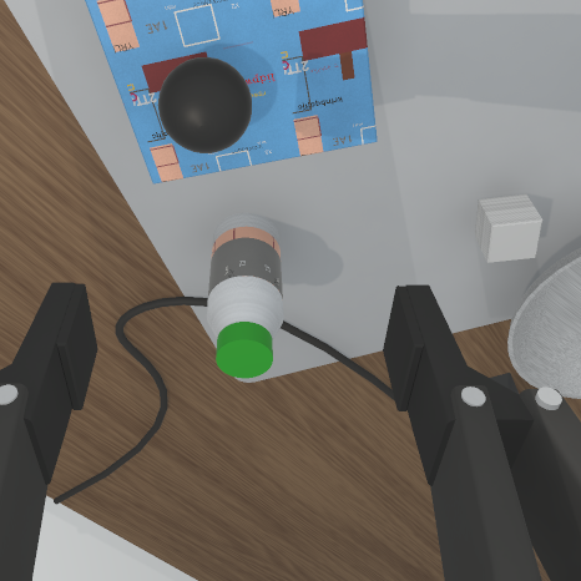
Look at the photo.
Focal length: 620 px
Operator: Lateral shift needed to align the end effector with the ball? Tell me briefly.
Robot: Best guess: 15 millimeters to the left.
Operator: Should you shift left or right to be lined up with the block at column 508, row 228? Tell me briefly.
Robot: Right for the block at column 508, row 228.
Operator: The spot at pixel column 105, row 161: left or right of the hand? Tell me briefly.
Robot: My answer: left.
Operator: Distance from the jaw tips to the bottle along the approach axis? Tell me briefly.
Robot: Roughly 134 millimeters ahead of the tips.
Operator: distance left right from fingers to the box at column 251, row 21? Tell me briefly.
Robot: 4 millimeters to the right or so.
